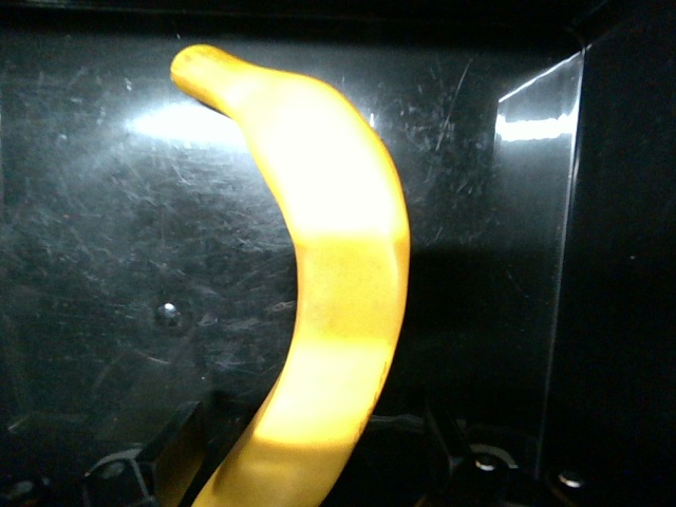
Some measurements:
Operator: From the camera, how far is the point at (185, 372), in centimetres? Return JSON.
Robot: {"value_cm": 16.0}
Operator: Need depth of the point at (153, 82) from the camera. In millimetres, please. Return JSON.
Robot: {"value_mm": 144}
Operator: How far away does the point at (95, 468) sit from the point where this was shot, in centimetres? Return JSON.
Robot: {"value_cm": 10.7}
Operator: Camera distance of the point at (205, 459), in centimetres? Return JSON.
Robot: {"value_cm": 16.5}
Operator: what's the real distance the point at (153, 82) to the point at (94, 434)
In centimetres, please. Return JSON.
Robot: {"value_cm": 13.9}
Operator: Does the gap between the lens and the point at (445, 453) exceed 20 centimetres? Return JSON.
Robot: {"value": false}
